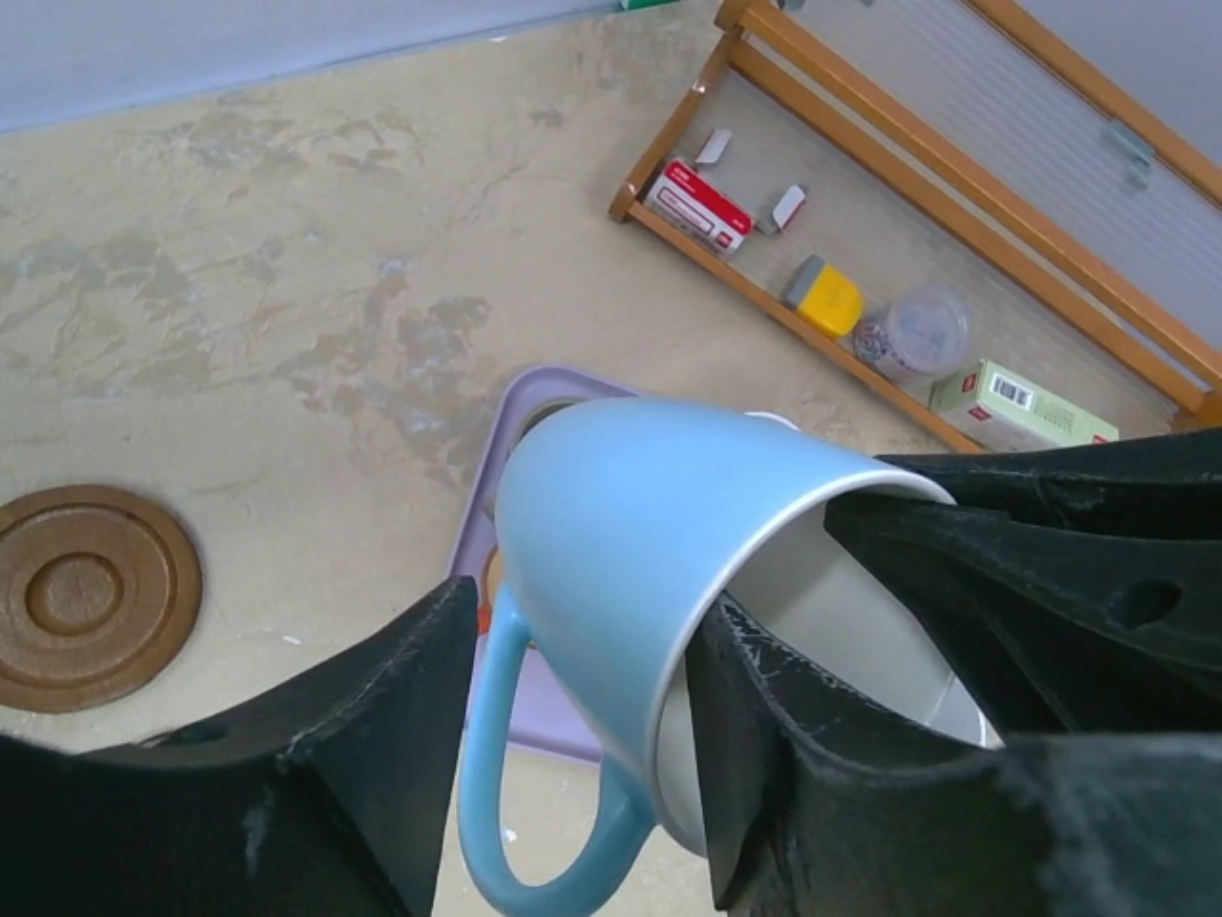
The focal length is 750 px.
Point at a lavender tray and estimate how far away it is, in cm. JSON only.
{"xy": [545, 725], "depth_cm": 41.5}
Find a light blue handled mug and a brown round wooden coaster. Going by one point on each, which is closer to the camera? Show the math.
Light blue handled mug: pixel (642, 507), depth ≈ 14.1 cm
Brown round wooden coaster: pixel (100, 572), depth ≈ 36.7 cm
Depths: 14.1 < 36.7
Closer: light blue handled mug
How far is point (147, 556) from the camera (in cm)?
37.3
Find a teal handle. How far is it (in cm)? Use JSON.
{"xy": [604, 860], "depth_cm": 13.3}
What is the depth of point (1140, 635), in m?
0.094
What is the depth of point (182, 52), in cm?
43.2
